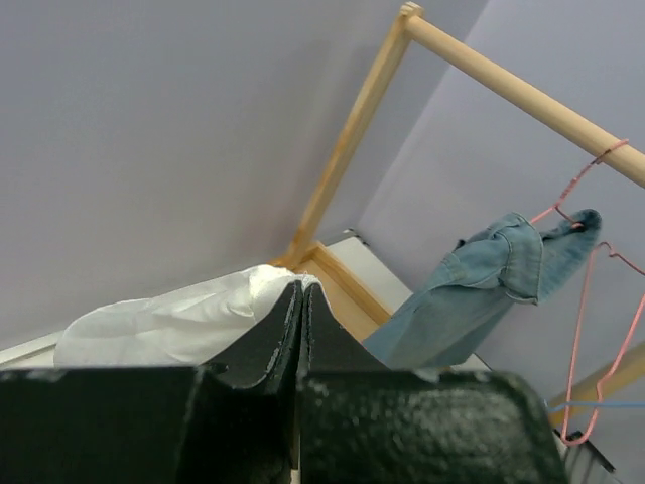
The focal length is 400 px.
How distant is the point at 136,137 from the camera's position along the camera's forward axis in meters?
0.49

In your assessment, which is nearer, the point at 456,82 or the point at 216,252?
the point at 216,252

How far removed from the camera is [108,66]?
1.351ft

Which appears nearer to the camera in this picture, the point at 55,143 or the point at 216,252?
the point at 55,143

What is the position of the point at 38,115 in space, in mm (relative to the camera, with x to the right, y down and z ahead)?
(-288, -134, 400)

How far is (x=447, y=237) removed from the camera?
3.284ft

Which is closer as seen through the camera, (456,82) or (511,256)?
(511,256)

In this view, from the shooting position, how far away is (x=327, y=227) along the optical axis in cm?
105.0

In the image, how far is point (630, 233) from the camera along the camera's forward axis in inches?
29.42

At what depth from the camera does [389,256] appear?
44.53 inches

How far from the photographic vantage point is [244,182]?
2.304 feet

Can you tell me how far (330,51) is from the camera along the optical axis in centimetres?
61.7

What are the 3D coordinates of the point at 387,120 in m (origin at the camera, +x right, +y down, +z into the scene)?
(0.148, -0.278, 0.873)

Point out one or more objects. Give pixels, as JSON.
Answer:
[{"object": "skirt", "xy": [167, 320]}]

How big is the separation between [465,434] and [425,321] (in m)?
0.52

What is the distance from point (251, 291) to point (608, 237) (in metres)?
0.86

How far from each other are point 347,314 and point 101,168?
578 mm

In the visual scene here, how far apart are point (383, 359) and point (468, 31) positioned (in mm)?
725
